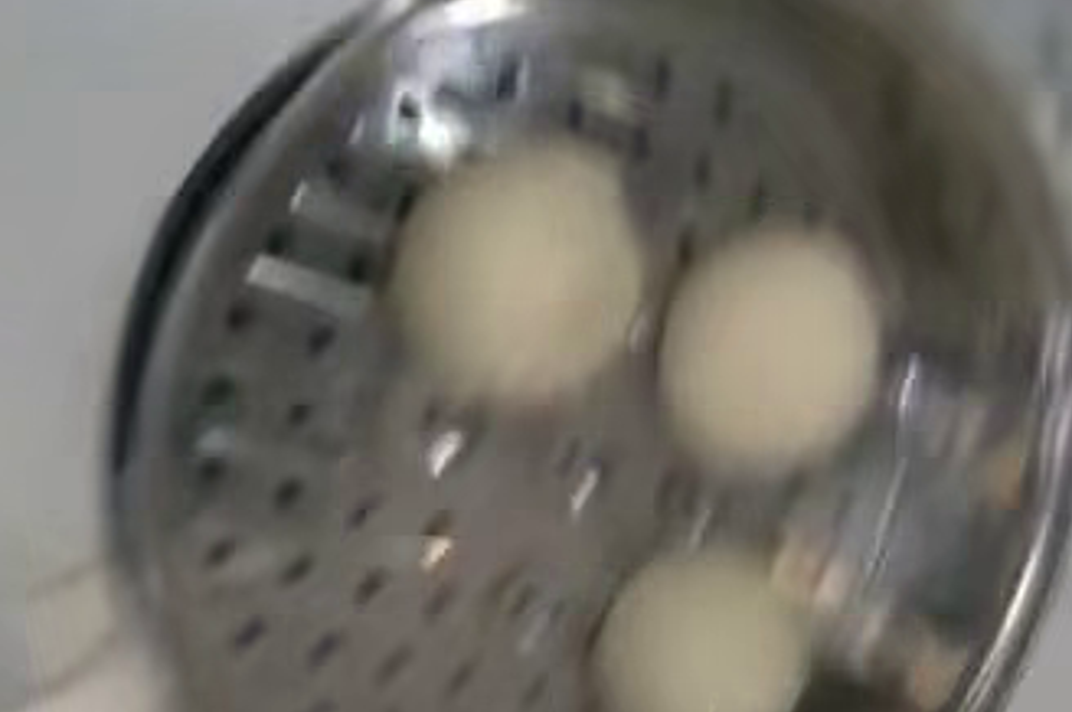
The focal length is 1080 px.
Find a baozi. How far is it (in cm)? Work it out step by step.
Position in the image: (518, 266)
Edges: (402, 318), (635, 240)
Apparent size = sqrt((635 - 402)^2 + (318 - 240)^2) = 246 px
Actual size ≈ 7.3 cm
Distance from the camera = focal length * actual size / apparent size = 1080 * 7.3 / 246 = 32.0 cm
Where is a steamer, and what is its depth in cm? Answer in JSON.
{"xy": [217, 373], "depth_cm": 30.9}
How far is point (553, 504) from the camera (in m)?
0.361
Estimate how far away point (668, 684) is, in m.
0.366
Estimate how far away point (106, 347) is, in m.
0.438
